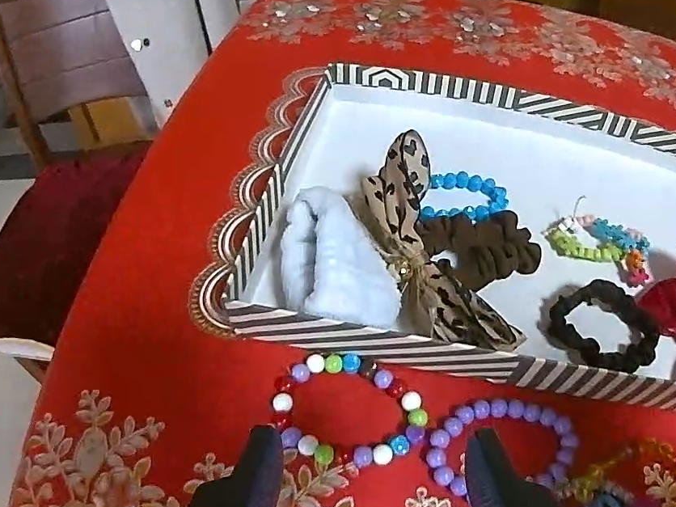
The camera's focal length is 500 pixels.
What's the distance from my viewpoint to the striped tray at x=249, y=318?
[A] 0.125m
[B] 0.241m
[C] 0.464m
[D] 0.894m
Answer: B
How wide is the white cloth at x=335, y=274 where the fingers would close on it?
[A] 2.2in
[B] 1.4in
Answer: A
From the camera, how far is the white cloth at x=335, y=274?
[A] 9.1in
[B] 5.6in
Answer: A
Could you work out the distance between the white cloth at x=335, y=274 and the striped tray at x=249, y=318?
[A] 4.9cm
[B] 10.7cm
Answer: A
